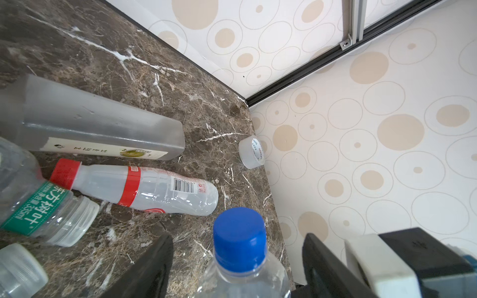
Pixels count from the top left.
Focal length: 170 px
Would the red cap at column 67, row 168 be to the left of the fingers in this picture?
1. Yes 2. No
1
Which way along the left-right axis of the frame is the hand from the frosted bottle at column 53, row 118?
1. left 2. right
2
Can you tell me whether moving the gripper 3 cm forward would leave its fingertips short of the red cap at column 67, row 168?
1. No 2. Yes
2
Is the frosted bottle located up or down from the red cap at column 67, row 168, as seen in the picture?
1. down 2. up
2
